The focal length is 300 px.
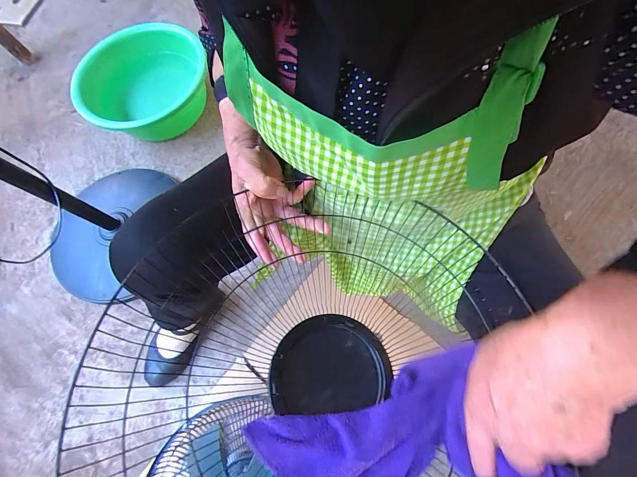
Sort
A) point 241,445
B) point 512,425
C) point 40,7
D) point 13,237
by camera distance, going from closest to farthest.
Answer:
point 512,425 → point 241,445 → point 13,237 → point 40,7

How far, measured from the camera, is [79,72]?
2.847 feet

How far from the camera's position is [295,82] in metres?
0.231

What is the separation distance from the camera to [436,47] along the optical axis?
14.8cm

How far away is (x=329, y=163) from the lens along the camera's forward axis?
0.857 feet

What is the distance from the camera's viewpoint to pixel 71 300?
2.463ft

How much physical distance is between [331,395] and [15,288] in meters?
0.936

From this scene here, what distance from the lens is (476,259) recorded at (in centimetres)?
36.9

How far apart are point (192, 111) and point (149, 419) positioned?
2.700 feet

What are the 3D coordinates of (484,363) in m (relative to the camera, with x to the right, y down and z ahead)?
(0.125, 0.094, 0.222)

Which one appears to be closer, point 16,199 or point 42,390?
point 42,390

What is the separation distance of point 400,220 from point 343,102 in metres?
0.183

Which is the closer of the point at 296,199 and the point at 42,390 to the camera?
the point at 296,199

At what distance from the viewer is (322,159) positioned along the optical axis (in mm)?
261

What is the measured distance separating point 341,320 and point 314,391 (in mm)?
73

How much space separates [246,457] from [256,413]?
79 mm

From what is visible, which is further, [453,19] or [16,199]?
[16,199]

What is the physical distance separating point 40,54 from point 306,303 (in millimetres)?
1276

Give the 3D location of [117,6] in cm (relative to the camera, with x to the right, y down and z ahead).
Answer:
(-76.0, -88.1, 111.9)

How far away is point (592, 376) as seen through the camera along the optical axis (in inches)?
6.55

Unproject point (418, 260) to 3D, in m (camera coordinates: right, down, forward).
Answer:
(0.140, 0.031, 0.412)

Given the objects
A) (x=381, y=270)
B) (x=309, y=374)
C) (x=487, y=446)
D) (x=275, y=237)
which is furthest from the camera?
(x=381, y=270)

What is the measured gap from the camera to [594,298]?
0.174m
